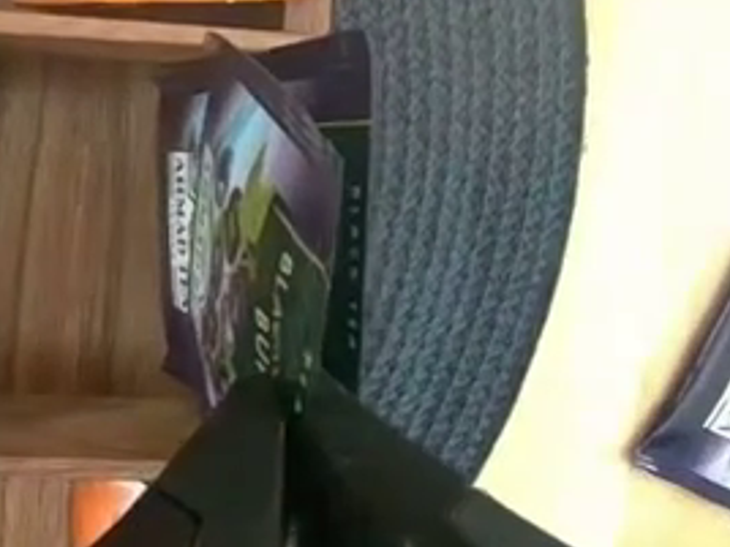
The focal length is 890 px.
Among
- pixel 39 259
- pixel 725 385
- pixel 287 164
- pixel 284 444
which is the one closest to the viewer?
pixel 284 444

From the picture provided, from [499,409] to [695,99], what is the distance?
3.44 inches

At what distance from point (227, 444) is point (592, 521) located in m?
0.178

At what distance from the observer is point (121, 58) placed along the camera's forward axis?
167mm

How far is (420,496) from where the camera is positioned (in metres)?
0.076

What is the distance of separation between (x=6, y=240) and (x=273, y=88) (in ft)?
0.286

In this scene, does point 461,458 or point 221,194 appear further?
point 461,458

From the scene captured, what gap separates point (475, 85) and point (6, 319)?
11.9 cm

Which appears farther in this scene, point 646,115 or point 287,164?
point 646,115

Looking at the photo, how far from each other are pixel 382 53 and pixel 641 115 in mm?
65

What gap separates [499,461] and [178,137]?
12.0 centimetres

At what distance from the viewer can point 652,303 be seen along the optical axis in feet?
0.771

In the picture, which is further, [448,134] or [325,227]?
[448,134]

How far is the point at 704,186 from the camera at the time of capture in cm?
23.4

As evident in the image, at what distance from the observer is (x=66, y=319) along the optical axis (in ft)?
0.613

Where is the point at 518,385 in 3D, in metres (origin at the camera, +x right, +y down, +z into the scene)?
(0.036, 0.027, 0.227)

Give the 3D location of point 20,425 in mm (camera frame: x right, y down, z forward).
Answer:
(-67, 30, 165)

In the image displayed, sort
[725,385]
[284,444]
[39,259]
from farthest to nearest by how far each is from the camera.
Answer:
[725,385] → [39,259] → [284,444]

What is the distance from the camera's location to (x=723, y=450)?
0.243 meters

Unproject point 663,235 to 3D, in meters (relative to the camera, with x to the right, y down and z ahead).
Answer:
(0.070, -0.009, 0.233)

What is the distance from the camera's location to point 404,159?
0.211m

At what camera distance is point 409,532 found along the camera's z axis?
0.069 metres

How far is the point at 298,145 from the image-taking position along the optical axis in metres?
0.116
